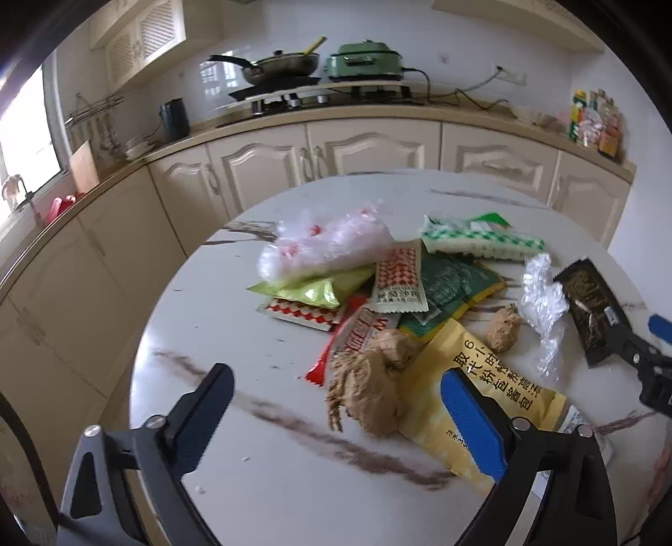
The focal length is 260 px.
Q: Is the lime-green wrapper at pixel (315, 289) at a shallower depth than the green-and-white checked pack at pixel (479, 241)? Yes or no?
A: yes
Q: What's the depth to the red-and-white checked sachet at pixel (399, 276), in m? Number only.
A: 0.20
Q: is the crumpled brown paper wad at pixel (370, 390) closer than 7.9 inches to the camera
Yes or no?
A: yes
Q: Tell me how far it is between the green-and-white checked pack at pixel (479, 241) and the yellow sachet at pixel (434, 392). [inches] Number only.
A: 6
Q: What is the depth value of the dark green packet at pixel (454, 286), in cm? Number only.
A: 20
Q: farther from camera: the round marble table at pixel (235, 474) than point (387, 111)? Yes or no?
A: no
